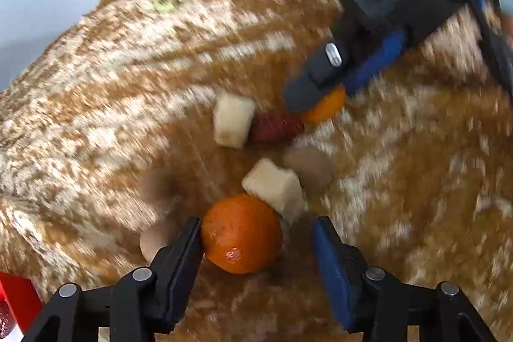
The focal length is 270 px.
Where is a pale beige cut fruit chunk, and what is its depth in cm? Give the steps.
Location: (274, 185)
Opposite edges: (251, 169), (304, 205)
Apparent size = √((304 − 251)² + (205 − 169)²) = 64 px
Real size ≈ 2.9 cm
Depth = focal length × real size ÷ apparent size = 270 × 2.9 ÷ 64 = 12.2 cm
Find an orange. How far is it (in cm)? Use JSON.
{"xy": [241, 228], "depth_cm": 10.1}
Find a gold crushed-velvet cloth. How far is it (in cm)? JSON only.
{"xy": [119, 96], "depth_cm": 15.3}
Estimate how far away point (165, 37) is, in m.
0.182
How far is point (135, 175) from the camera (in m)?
0.135
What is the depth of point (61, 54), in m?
0.188
